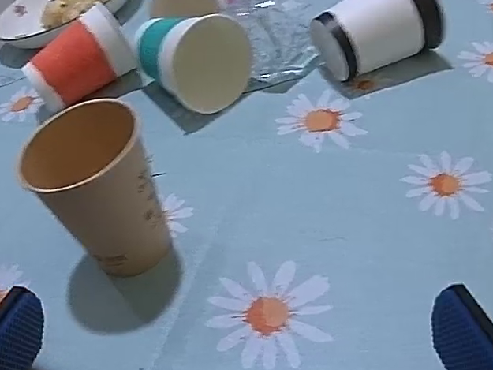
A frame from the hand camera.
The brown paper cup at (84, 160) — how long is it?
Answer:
10.2 centimeters
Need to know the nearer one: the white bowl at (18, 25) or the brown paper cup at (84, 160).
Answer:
the brown paper cup
